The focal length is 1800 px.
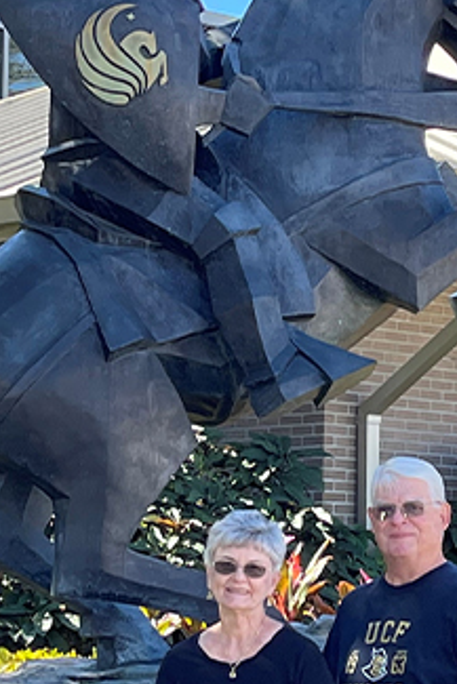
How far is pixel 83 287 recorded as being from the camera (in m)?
5.45

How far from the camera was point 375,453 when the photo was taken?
12.3 metres

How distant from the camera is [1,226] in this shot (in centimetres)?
1150

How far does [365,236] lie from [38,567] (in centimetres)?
150

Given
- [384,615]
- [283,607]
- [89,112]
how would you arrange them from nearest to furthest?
[384,615]
[89,112]
[283,607]

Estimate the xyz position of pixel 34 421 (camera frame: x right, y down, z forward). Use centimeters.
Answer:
(-58, 24, 539)

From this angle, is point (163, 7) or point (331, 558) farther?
point (331, 558)

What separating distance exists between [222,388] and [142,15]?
118 centimetres

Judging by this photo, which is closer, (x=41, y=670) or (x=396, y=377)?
(x=41, y=670)

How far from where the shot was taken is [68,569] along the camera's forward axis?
550cm

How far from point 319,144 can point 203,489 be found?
5.59 meters

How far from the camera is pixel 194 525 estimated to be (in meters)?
10.9

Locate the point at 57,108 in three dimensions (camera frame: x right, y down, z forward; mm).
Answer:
(-523, -716, 5646)

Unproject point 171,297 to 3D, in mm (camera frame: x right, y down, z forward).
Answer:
(-175, -135, 5602)

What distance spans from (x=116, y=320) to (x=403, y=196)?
3.58 ft

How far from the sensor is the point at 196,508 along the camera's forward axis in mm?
11156

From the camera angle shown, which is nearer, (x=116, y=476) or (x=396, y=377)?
(x=116, y=476)

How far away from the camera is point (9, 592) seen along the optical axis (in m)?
10.6

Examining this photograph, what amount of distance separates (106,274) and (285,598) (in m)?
4.62

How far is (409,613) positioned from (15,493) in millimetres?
1914

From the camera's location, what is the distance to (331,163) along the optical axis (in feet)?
19.3

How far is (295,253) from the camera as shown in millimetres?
5783

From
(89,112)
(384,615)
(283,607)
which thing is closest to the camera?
(384,615)
